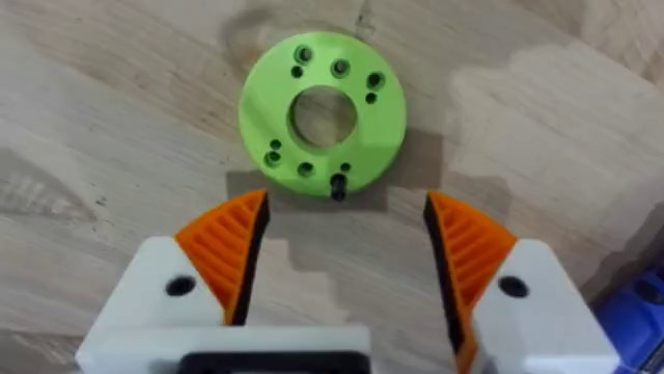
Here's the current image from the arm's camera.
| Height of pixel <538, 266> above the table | 5.4 inches. |
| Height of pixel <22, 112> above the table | 0.0 inches. |
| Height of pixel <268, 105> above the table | 0.8 inches. |
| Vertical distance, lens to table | 8.6 inches. |
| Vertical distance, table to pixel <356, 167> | 0.7 inches. |
